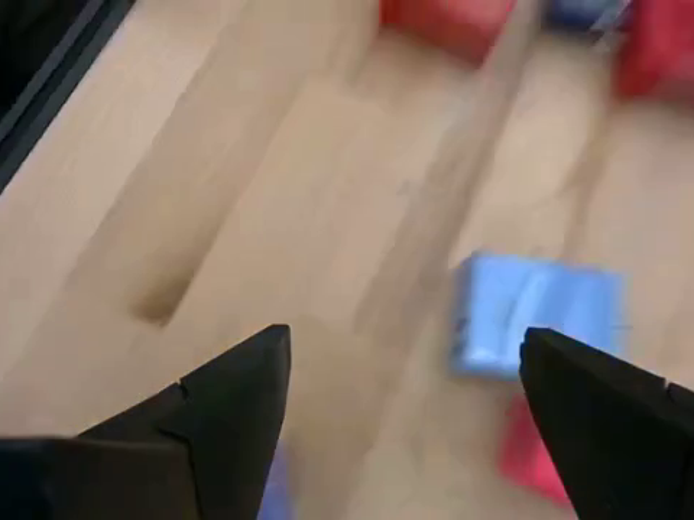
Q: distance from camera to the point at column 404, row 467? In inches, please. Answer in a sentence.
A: The point at column 404, row 467 has a depth from the camera of 7.0 inches.
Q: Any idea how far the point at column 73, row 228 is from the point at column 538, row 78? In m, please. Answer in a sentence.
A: The point at column 538, row 78 lies at a distance from the point at column 73, row 228 of about 0.218 metres.
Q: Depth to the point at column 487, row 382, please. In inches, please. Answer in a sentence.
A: The camera is separated from the point at column 487, row 382 by 7.3 inches.
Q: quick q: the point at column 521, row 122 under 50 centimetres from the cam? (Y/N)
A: Y.
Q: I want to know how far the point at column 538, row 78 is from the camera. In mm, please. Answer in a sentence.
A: The estimated depth of the point at column 538, row 78 from the camera is 218 millimetres.
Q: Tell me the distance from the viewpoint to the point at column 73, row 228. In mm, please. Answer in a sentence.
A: In camera coordinates, the point at column 73, row 228 has a depth of 197 millimetres.
